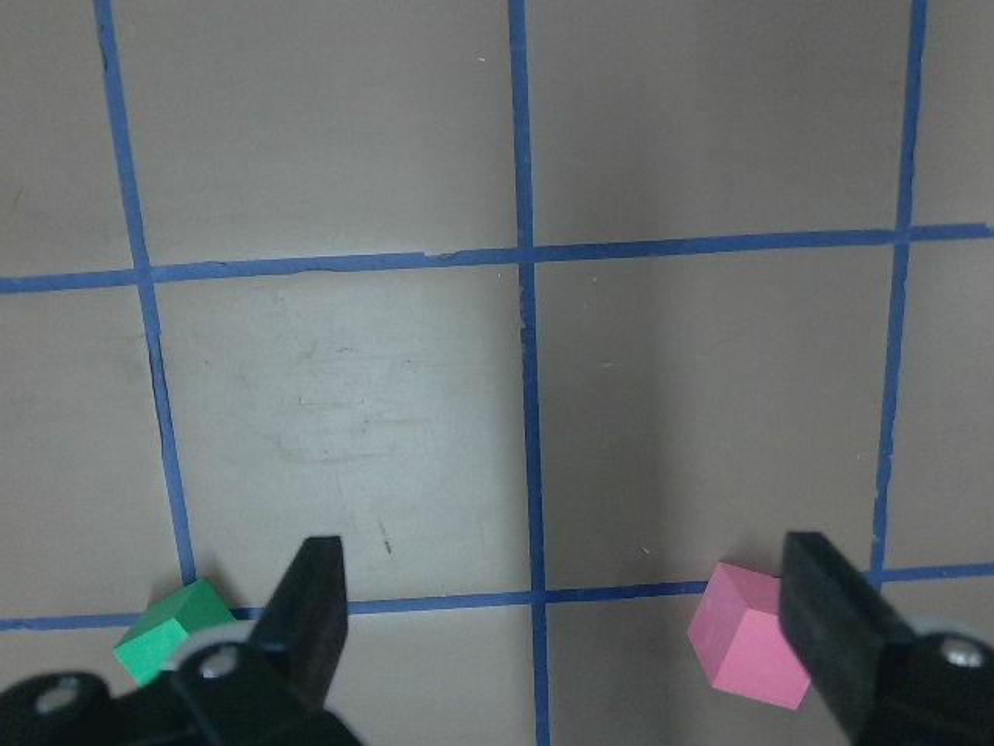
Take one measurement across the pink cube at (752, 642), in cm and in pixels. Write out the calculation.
Actual size ≈ 8.3 cm
Opposite edges: (737, 696), (772, 575)
Size in the image = √((772 − 737)² + (696 − 575)²) = 126 px
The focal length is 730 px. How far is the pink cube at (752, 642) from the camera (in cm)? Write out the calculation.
Distance from the camera = focal length × actual size / size in the image = 730 × 8.3 / 126 = 48.1 cm
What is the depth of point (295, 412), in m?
0.476
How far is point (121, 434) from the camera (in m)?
0.476
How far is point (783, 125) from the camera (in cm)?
44.4
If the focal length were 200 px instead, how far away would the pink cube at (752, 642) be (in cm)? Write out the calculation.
Distance from the camera = focal length × actual size / size in the image = 200 × 8.3 / 126 = 13.2 cm
